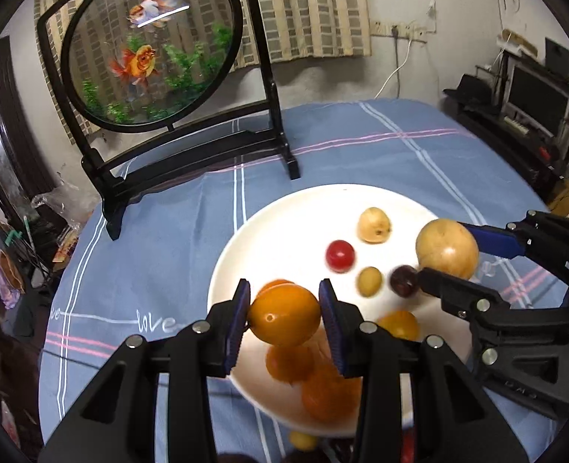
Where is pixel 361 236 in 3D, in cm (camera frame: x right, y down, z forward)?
(8.3, 0.6, 23.6)

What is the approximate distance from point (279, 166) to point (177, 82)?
0.727 ft

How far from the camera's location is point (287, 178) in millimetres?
352

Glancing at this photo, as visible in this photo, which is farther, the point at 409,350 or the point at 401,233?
the point at 401,233

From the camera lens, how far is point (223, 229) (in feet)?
0.964

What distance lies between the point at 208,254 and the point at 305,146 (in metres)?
0.257

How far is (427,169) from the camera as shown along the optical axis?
11.69 inches

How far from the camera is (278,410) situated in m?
0.130

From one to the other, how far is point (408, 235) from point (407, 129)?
0.273 metres

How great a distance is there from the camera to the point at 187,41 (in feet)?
0.709

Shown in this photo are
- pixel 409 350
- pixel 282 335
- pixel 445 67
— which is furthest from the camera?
pixel 445 67

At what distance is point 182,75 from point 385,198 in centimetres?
33.0

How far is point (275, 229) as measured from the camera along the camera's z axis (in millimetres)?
255

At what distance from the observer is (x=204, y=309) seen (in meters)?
0.224

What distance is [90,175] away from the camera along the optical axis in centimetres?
28.4

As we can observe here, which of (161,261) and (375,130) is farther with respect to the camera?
(375,130)

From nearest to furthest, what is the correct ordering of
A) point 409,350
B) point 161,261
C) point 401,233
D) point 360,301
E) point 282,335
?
point 409,350 < point 282,335 < point 360,301 < point 401,233 < point 161,261

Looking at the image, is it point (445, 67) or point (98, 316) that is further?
point (445, 67)

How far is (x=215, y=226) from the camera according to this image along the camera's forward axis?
0.299 m

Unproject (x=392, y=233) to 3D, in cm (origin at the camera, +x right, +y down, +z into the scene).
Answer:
(12.1, 0.2, 23.7)

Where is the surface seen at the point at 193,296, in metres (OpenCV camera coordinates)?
(-0.101, 0.073, 0.234)

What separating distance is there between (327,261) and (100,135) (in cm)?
124.7

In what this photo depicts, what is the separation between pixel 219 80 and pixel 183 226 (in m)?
0.223
